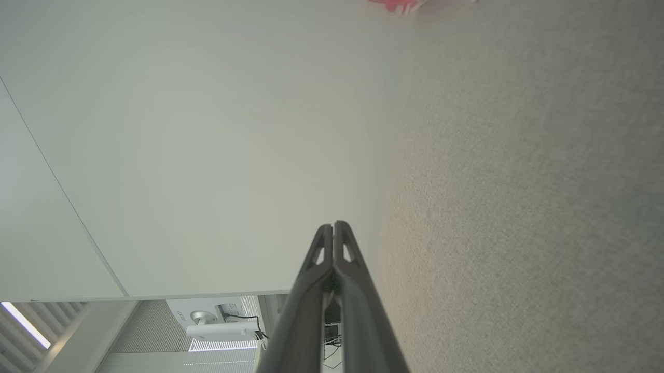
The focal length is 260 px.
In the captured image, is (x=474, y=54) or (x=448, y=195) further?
(x=448, y=195)

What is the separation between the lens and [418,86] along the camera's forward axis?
311mm

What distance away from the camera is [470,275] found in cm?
22.0

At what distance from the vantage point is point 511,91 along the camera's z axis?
15.7 cm

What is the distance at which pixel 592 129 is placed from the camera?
4.40 inches

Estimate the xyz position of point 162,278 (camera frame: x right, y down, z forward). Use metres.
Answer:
(-0.579, 0.243, 0.865)

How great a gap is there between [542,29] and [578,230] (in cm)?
10.8

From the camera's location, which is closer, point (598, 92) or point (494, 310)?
point (598, 92)

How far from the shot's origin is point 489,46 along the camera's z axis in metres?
0.173

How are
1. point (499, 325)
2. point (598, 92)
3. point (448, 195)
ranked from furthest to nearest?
point (448, 195)
point (499, 325)
point (598, 92)

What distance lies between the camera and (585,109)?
11.4 centimetres

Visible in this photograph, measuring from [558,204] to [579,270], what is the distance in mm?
34

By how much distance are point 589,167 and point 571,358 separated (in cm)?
10.4

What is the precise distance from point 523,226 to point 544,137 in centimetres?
5.4

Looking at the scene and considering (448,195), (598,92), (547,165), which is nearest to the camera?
(598,92)

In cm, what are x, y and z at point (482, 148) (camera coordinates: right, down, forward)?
(11.3, -4.4, 19.1)

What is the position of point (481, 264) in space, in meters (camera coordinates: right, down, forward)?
(0.120, 0.046, 0.203)

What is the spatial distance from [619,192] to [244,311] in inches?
54.86

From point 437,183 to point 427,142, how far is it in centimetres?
5.1

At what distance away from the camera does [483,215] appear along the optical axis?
0.195 meters

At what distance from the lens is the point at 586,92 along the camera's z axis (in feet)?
0.369

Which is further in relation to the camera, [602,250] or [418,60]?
[418,60]

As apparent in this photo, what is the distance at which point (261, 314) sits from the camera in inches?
44.22
